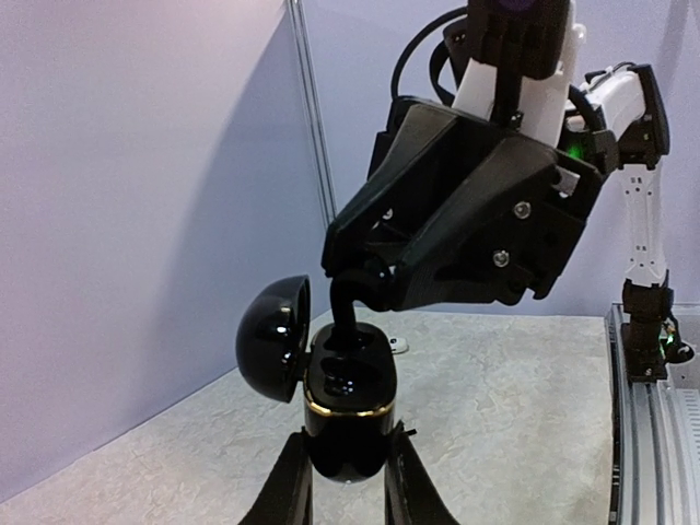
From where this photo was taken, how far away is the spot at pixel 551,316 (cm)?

71.9

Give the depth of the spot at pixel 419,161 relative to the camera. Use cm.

11.7

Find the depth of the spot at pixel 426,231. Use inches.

3.7

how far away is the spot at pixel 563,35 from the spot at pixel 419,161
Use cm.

7.6

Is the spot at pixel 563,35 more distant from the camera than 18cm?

No.

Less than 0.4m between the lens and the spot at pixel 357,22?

No.

